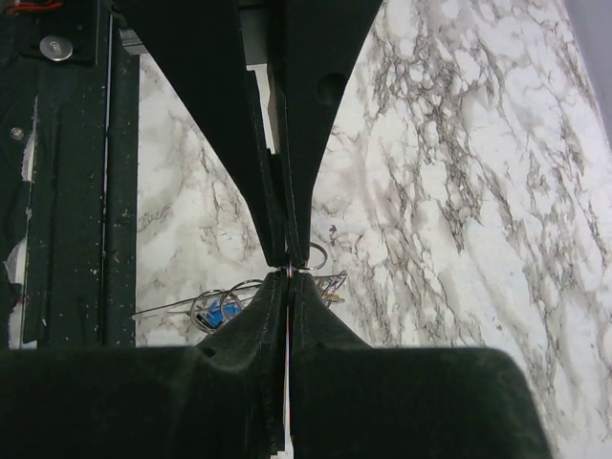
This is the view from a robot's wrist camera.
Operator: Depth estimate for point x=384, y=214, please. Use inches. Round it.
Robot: 18 inches
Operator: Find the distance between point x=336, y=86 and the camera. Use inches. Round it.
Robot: 4 inches
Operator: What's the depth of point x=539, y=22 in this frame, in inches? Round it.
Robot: 25 inches
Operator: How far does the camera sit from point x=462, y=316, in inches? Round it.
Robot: 18 inches
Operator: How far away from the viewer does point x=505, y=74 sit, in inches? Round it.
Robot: 23 inches
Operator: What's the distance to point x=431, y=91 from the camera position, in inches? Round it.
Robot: 21 inches
